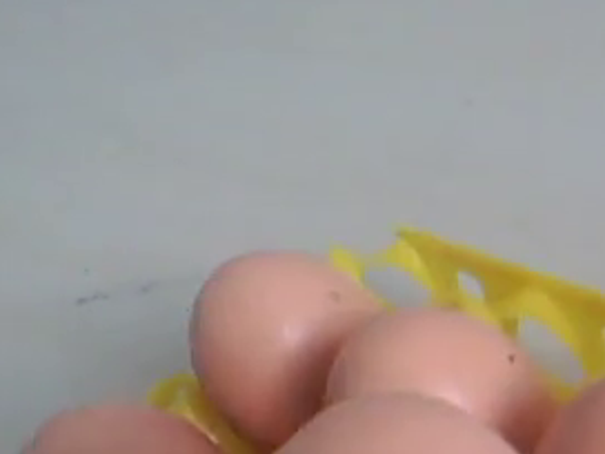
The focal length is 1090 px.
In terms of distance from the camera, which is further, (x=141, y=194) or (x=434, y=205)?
(x=141, y=194)

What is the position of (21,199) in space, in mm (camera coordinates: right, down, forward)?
(-119, -11, 479)

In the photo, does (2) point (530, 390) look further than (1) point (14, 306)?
No

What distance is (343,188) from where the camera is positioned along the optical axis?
37.7 centimetres

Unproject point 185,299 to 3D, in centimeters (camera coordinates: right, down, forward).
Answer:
(-3.9, 2.4, 37.0)

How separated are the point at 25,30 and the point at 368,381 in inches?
18.96

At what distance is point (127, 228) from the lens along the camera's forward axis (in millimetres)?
422

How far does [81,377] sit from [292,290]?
0.504 ft

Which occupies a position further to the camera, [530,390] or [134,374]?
[134,374]

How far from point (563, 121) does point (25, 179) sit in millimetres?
249

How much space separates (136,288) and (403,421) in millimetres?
283

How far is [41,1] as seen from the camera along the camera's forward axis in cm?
64.7

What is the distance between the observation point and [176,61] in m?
0.511

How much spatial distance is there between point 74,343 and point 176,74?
16.3 cm

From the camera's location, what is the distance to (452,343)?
193 mm

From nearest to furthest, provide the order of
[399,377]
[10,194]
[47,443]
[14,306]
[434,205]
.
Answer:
[399,377]
[47,443]
[434,205]
[14,306]
[10,194]

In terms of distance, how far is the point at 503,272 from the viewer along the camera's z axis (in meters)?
0.253

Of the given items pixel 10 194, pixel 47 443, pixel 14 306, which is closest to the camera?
pixel 47 443

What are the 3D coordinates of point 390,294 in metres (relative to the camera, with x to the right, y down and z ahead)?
(0.024, 0.018, 0.293)

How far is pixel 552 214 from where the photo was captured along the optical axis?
31.7cm

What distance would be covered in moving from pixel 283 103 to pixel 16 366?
0.143 meters

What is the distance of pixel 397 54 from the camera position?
1.401 feet

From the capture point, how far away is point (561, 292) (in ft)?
0.789
